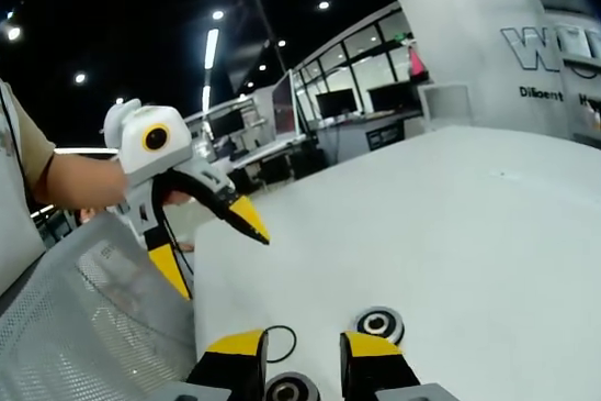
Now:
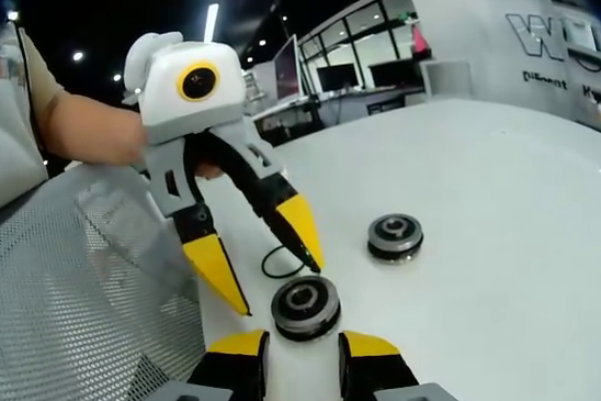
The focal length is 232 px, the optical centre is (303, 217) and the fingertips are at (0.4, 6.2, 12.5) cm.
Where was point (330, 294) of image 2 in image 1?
[310, 391]
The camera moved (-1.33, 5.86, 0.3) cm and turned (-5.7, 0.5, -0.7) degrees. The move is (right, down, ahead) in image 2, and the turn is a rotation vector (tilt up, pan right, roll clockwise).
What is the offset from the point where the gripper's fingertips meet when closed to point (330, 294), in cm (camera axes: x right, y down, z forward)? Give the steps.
Match in image 1: (310, 391)
Lens distortion: too large to triangulate
Estimated depth ≈ 13.1 cm
Right of the camera ≈ 1.6 cm
Down from the camera ≈ 4.6 cm
Offset = (right, down, depth) - fingertips = (1.6, 4.6, 13.1) - (0.4, 6.2, 12.5) = (1.2, -1.6, 0.6) cm
Is that point where the fingertips would close? maybe
